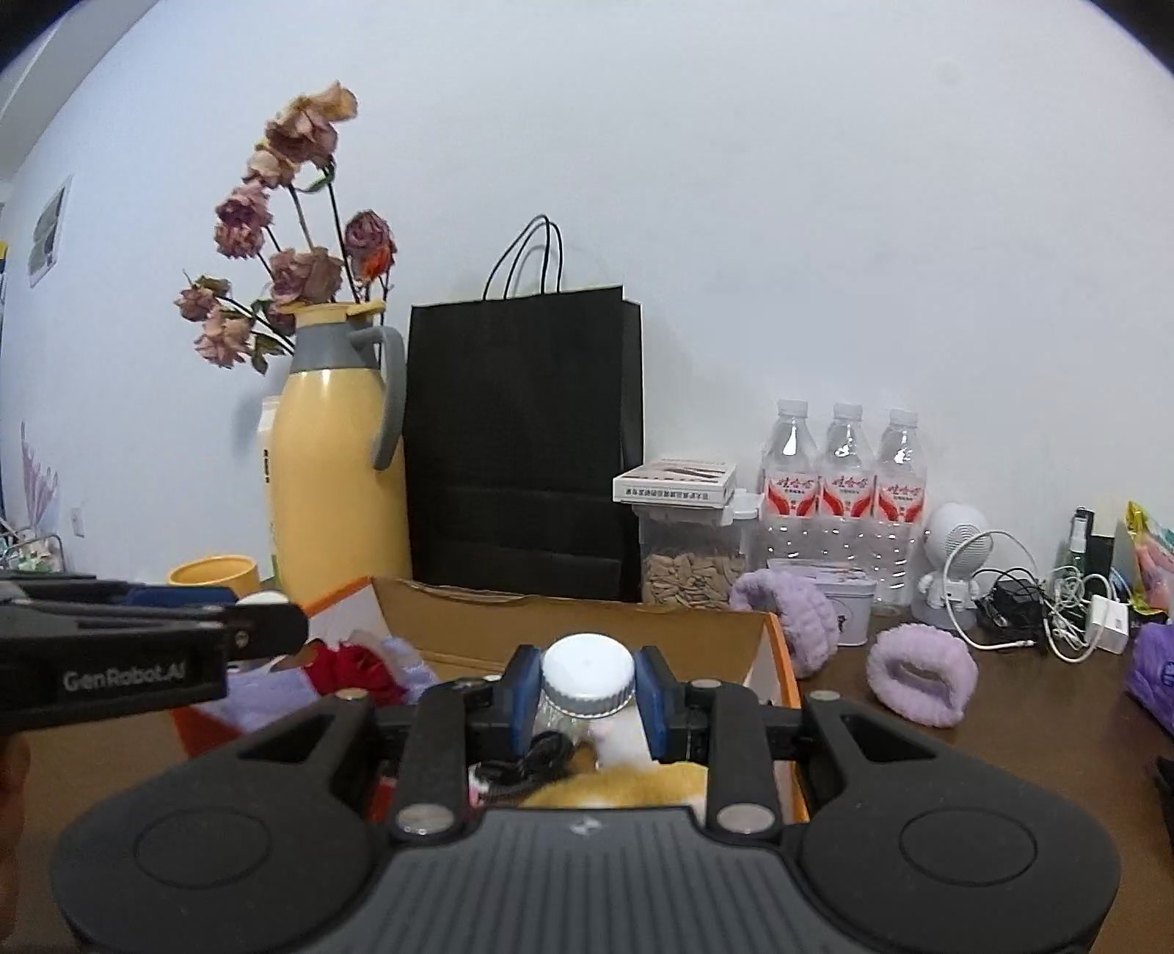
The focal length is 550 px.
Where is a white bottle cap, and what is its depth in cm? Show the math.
Position in the image: (588, 671)
Edge pixels: (588, 632), (588, 718)
Apparent size = 718 - 632 = 86 px
Physical size: about 2.1 cm
Depth = focal length * physical size / apparent size = 550 * 2.1 / 86 = 13.4 cm
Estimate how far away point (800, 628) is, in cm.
39.8
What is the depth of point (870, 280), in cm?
51.2
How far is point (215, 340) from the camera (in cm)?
48.7
